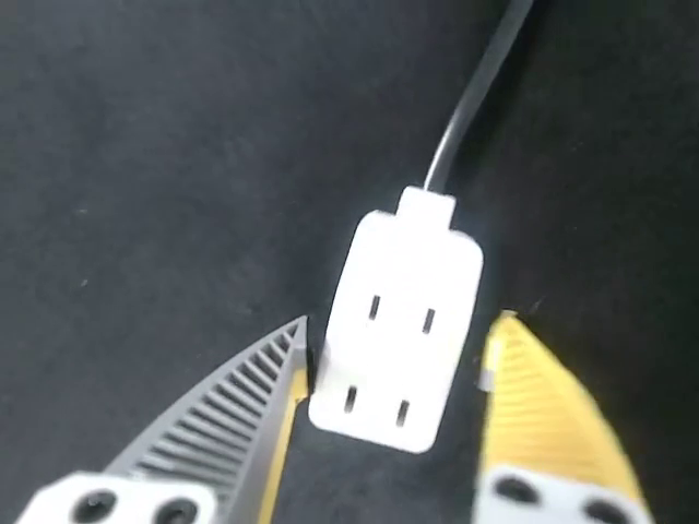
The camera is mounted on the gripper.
What is the depth separation between the spot at 152,500 and the spot at 198,251, the farther of the two in inches? A rough figure will do. Format: JSON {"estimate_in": 2}
Give me the depth of the spot at 578,81. Measure in inches. A rough figure will do. Format: JSON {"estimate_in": 4}
is the camera less than 10 in away from the spot at 90,290
Format: JSON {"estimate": true}
